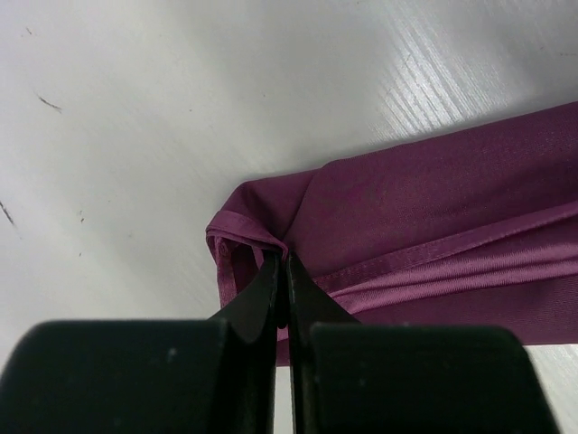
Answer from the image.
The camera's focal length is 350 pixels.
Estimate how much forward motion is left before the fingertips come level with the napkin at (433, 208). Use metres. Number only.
0.012

